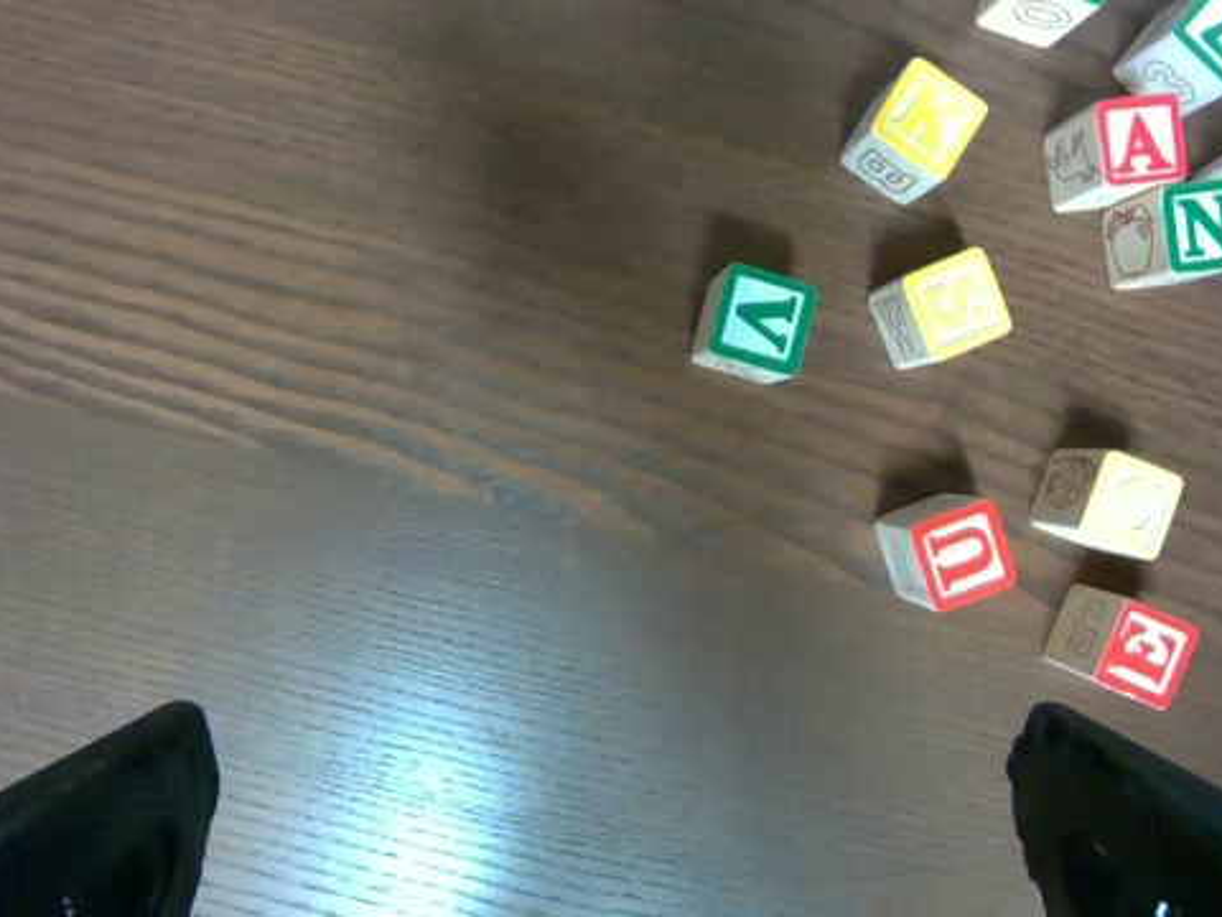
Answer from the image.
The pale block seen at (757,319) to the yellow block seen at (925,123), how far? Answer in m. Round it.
0.08 m.
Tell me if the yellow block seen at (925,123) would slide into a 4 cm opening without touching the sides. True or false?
True.
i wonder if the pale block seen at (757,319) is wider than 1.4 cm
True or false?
True.
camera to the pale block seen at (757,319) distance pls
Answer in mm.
263 mm.
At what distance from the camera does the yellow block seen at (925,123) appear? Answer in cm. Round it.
27 cm.
